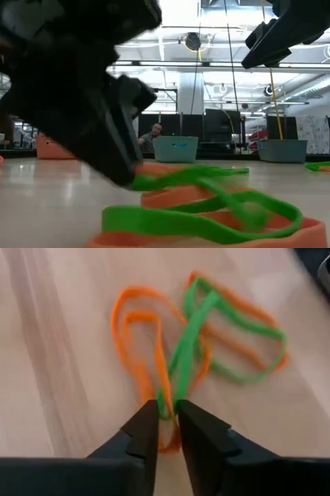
Depth to the spot at pixel [99, 365], please. Use a full sentence.

The distance from the camera to the spot at pixel [99, 365] is 12.3 centimeters.

Distance of the spot at pixel [74, 296] from the lens? Use a full sentence.

In camera coordinates, the spot at pixel [74, 296] has a depth of 13.5 centimeters.

Depth estimate for the spot at pixel [89, 475], please. Use a full sentence.

Seen from the camera, the spot at pixel [89, 475] lies at a depth of 3.4 centimeters.

how far between the spot at pixel [111, 461] and the spot at pixel [92, 362]
Use a full sentence.

A string stretched from the spot at pixel [111, 461] to the spot at pixel [92, 362] would measure 9.6 centimeters.

The spot at pixel [111, 461] — depth? Use a full sentence.

The image puts the spot at pixel [111, 461] at a depth of 3.5 centimeters.

So how far is the spot at pixel [77, 374] from the spot at pixel [99, 365]? Use a full sentence.

The segment joining the spot at pixel [77, 374] and the spot at pixel [99, 365] has a length of 1.3 centimeters.

So how far away from us is the spot at pixel [77, 374] in this picture? Use a full sentence.

The distance from the camera to the spot at pixel [77, 374] is 12.0 centimeters.

